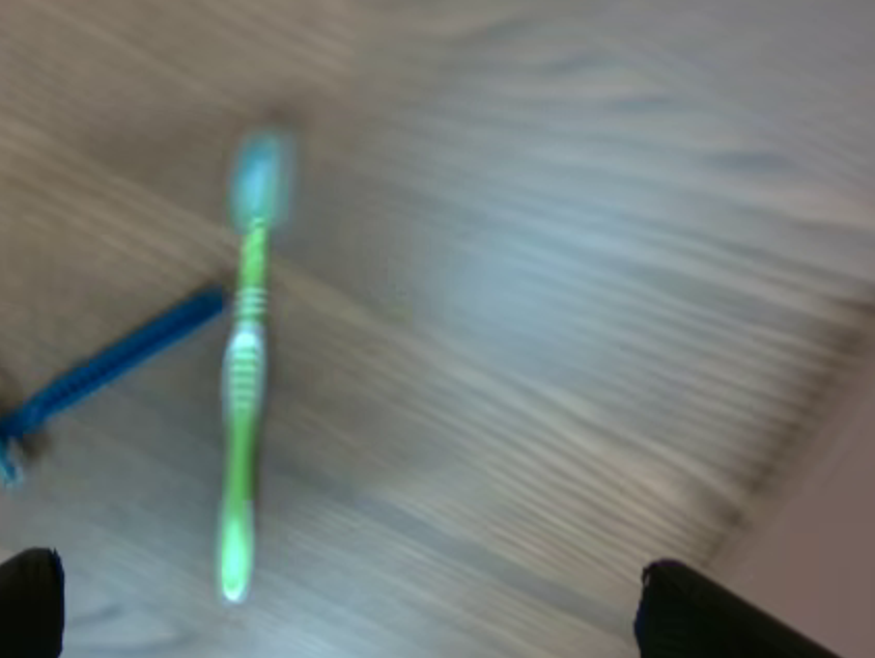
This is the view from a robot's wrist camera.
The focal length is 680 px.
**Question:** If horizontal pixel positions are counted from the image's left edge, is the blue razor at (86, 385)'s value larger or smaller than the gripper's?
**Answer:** smaller

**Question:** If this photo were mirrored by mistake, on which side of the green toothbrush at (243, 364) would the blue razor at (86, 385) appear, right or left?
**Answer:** right

